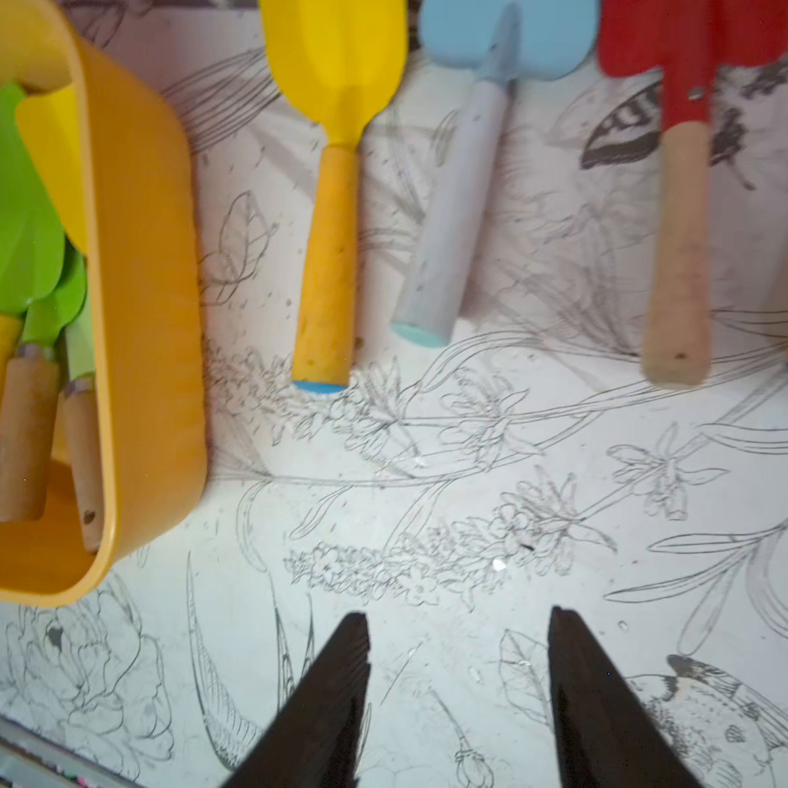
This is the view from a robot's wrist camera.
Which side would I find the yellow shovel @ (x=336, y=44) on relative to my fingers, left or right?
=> The answer is left.
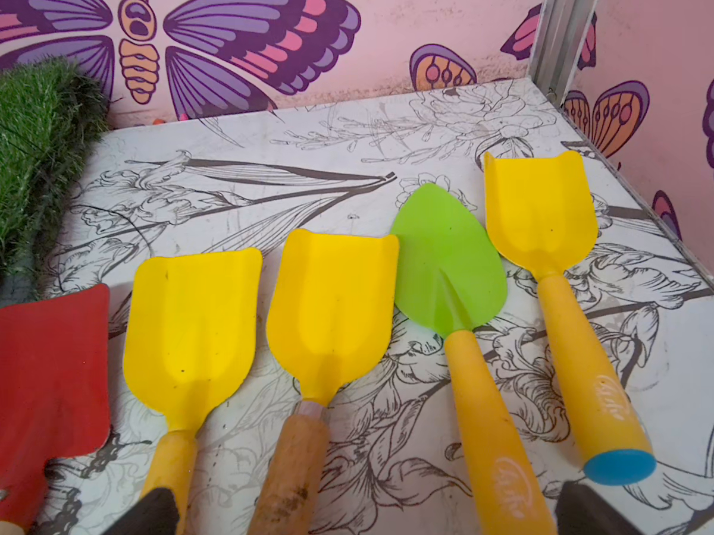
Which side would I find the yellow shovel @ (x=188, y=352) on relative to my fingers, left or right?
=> The answer is left.
